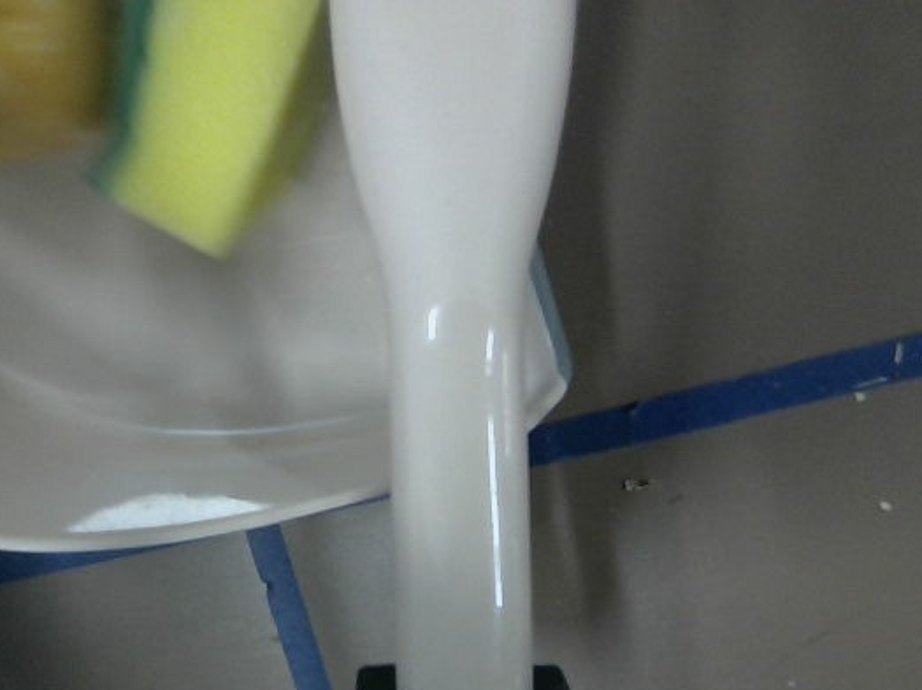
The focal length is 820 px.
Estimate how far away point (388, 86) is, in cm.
13.3
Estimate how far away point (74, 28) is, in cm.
15.5
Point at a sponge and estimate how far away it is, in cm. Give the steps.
Position in the image: (225, 79)
Endpoints: (116, 102), (311, 136)
Size in pixels = √((311 - 116)² + (136 - 102)²) = 198 px
Physical size ≈ 4.0 cm
Depth = focal length · physical size / size in pixels = 820 · 4.0 / 198 = 16.6 cm
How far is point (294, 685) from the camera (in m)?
0.22
